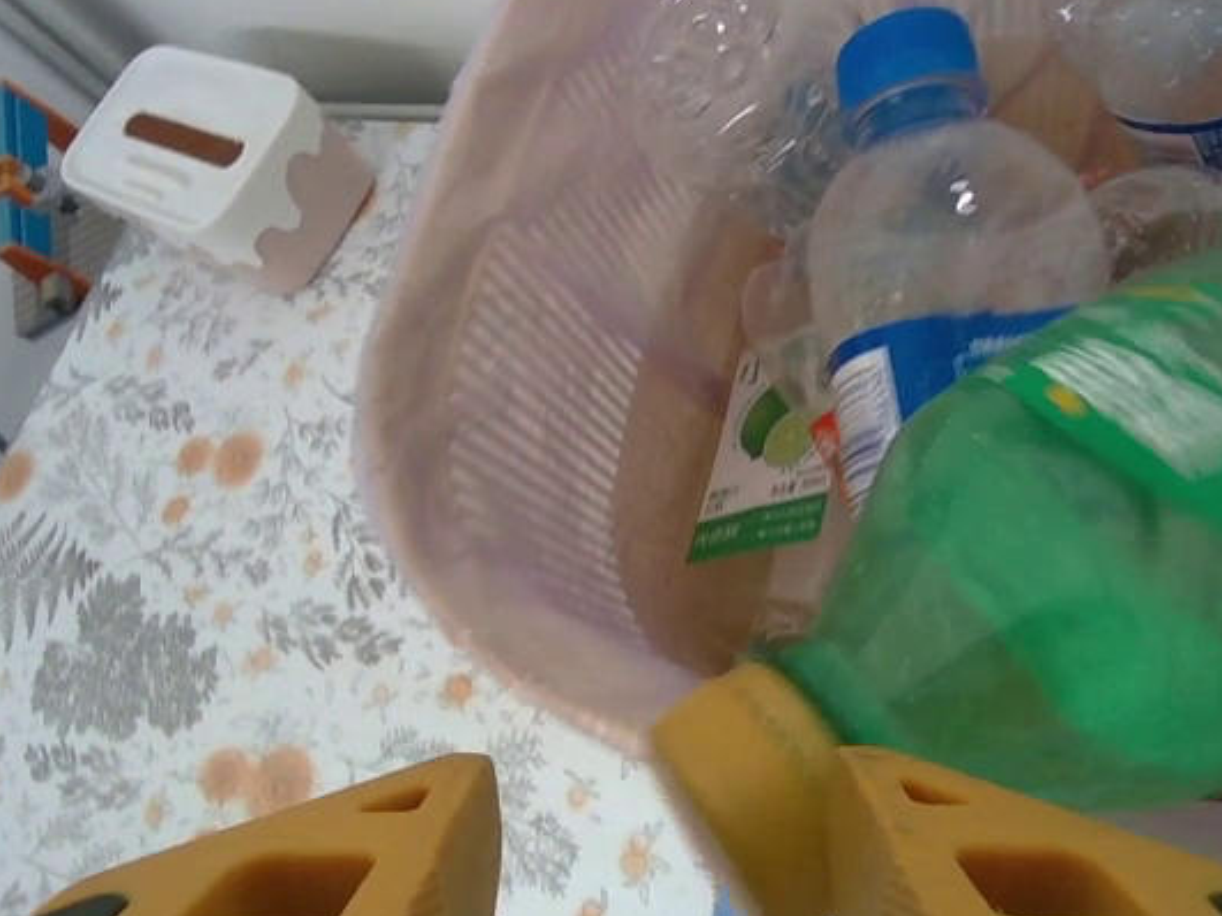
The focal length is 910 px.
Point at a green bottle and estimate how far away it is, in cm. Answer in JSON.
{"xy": [1112, 581], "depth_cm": 9.4}
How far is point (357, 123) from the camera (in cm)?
68.8
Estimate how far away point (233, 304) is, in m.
0.661
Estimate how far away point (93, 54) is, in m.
0.760
